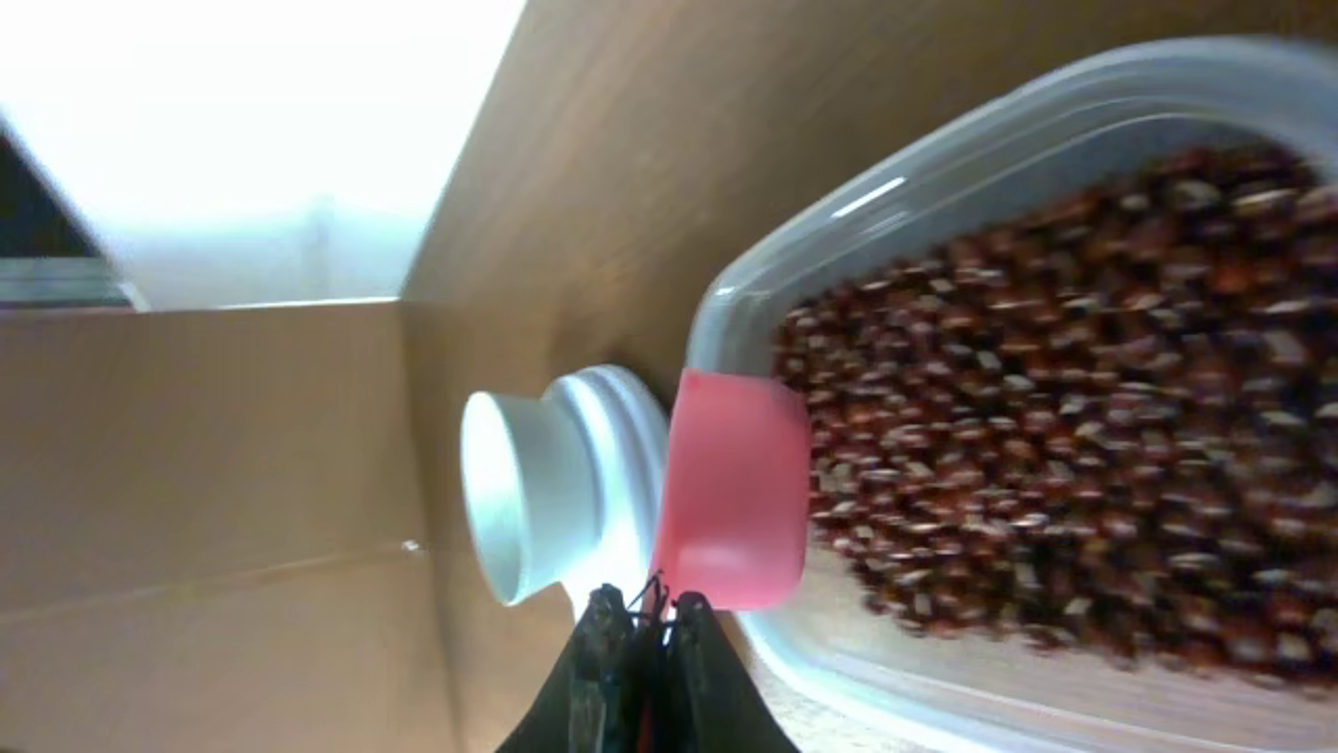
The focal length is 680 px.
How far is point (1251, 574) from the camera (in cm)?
11.1
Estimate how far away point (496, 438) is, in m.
0.424
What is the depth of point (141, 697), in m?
0.921
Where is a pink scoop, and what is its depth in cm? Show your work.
Position in the image: (732, 540)
Edges: (723, 606), (751, 378)
Size in the image = sqrt((751 - 723)^2 + (606 - 378)^2) = 230 px
Physical size: about 3.9 cm
Distance from the camera = focal length * physical size / size in the image = 680 * 3.9 / 230 = 11.5 cm
